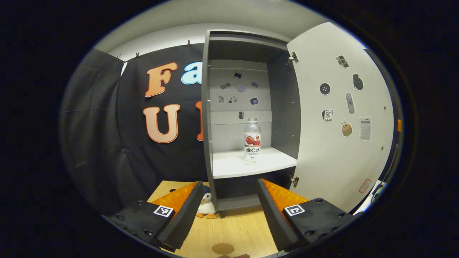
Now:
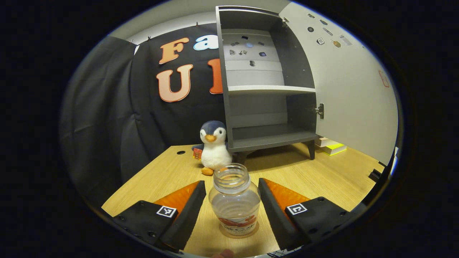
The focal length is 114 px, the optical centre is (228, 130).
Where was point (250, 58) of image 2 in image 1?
[240, 107]
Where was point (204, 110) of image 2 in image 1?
[191, 154]
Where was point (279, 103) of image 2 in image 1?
hidden
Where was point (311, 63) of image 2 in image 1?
[302, 135]
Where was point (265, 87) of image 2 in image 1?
[246, 174]
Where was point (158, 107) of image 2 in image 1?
[147, 143]
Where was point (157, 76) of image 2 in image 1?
[144, 111]
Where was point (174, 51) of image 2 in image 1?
[161, 82]
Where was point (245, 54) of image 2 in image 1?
[235, 102]
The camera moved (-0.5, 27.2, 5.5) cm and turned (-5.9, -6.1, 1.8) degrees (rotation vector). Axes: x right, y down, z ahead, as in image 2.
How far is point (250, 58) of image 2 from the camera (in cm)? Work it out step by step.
In image 1: (240, 107)
Lens distortion: too large to triangulate
Estimated depth ≈ 53.3 cm
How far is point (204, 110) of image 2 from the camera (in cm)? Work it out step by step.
In image 1: (191, 154)
Lens distortion: too large to triangulate
Estimated depth ≈ 76.0 cm
